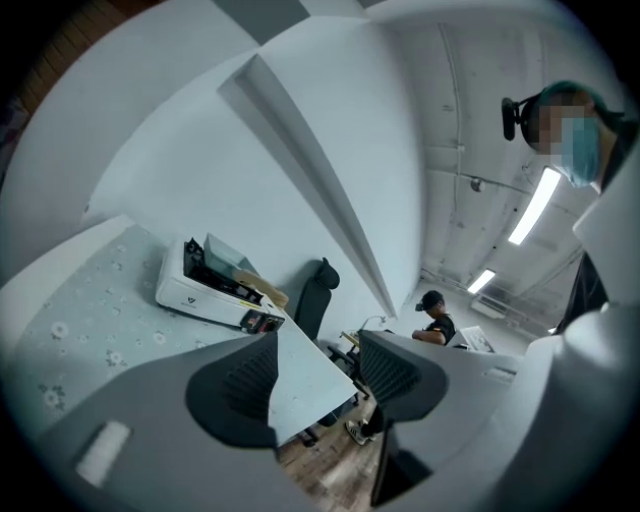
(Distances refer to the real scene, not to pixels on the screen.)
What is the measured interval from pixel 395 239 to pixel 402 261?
0.671 metres

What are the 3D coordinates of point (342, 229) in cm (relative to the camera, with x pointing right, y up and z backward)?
(16.6, 19.7, -112.4)

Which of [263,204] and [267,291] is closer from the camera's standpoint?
[267,291]

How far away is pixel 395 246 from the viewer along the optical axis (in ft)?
5.397

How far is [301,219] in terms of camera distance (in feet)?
2.766

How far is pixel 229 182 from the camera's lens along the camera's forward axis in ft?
1.738

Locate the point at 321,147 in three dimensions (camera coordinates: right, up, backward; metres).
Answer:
(0.005, 0.480, -0.595)

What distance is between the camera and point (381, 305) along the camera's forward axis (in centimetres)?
268.2

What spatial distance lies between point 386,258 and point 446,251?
7.822 feet

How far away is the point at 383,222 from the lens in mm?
1227

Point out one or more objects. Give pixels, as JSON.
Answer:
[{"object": "pan", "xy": [225, 256]}]

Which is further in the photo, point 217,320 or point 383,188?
point 383,188

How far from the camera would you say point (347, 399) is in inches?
12.86

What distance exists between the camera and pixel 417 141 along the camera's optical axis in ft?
4.124

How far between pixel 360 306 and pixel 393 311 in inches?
68.65

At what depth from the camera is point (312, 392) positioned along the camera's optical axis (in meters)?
0.287

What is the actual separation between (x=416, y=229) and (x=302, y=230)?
199.3cm
